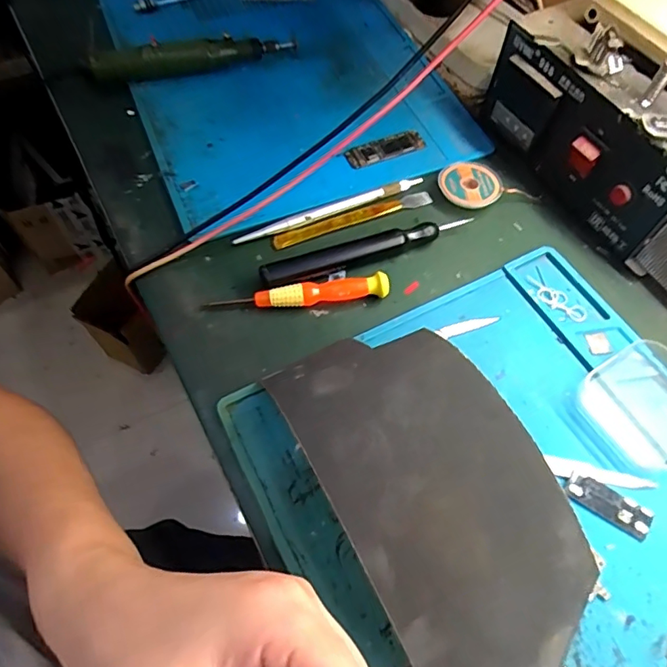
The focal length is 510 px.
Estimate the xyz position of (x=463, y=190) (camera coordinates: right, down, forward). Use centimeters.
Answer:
(9.1, -10.1, 35.7)

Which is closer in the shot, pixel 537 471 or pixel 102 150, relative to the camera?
pixel 537 471

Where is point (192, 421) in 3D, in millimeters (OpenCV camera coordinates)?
(-288, 181, 1037)

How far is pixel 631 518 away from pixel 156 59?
450mm

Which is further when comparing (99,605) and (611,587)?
(611,587)

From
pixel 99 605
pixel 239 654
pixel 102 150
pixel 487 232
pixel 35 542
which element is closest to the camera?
pixel 239 654

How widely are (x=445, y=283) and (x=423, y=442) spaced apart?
13.3 cm

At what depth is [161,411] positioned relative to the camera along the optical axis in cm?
103.9

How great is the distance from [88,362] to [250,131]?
0.879 meters

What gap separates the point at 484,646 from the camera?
0.706ft

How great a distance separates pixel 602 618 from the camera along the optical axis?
242mm

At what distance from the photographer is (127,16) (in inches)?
18.33

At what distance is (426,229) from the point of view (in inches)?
13.46

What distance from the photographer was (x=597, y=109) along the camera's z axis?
0.306 m

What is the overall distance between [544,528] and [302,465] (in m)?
0.121

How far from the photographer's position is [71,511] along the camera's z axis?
23.2cm

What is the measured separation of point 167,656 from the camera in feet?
0.538

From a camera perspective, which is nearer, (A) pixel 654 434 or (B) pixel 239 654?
(B) pixel 239 654

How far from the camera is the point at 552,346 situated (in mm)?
313

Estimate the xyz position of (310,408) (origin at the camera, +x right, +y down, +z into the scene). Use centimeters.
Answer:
(-1.1, 3.7, 24.7)

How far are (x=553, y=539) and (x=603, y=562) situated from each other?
4.9 centimetres

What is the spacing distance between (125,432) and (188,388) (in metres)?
0.837

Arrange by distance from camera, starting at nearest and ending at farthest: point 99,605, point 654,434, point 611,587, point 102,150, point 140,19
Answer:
1. point 99,605
2. point 611,587
3. point 654,434
4. point 102,150
5. point 140,19
